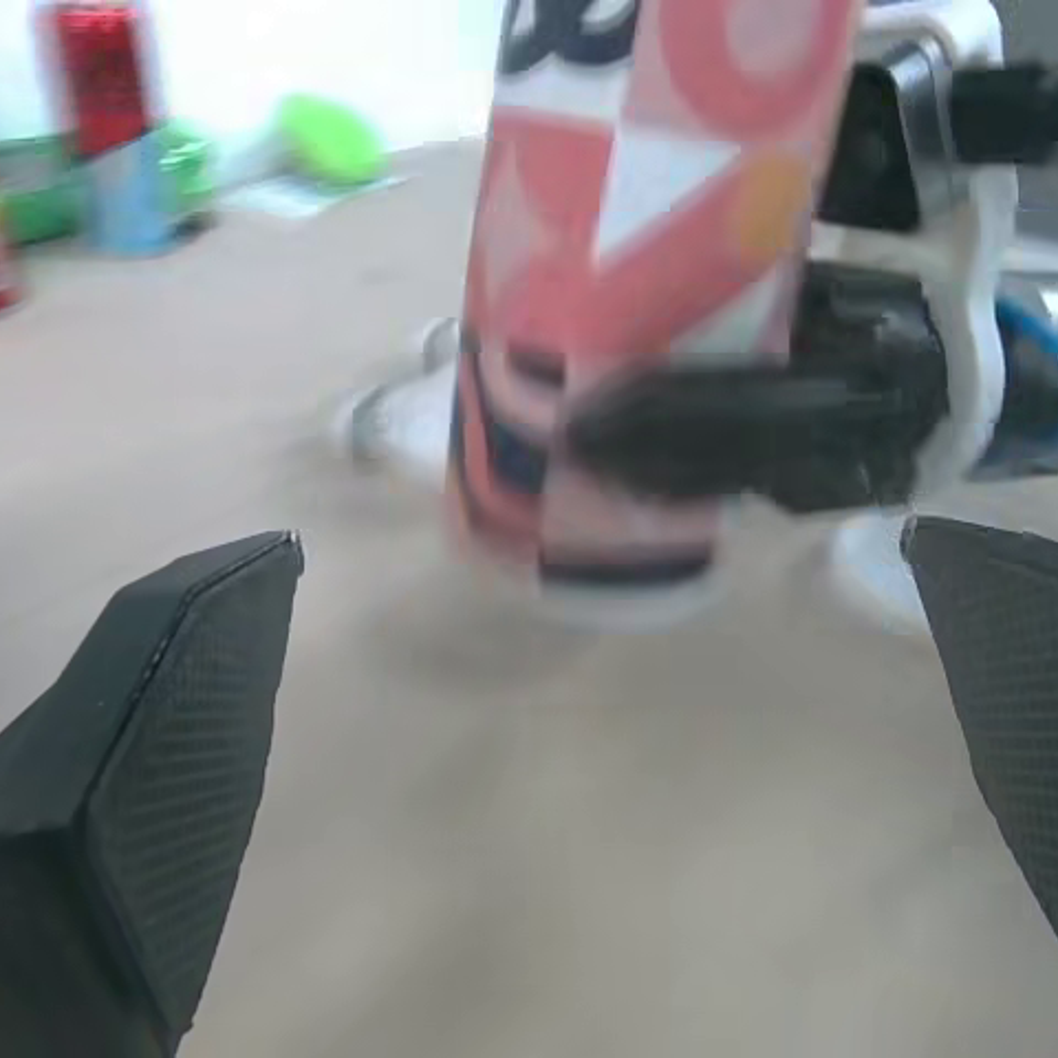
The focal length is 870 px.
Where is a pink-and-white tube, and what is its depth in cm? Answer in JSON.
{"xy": [664, 131], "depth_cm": 15.1}
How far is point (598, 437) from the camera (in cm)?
16.1
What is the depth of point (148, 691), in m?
0.064
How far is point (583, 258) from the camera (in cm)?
16.2
